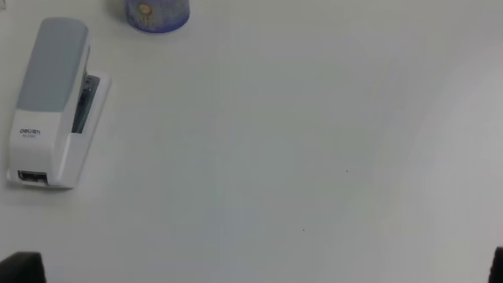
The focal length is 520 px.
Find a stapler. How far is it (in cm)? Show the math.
Location: (60, 102)
Endpoints: (36, 185), (84, 23)
Size in pixels = sqrt((84 - 36)**2 + (185 - 23)**2) = 169 px
Physical size ~ 13.4 cm
Distance from the camera = focal length * physical size / size in pixels = 520 * 13.4 / 169 = 41.2 cm
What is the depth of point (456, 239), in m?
0.418
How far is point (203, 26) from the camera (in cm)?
55.3
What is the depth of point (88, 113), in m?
0.451
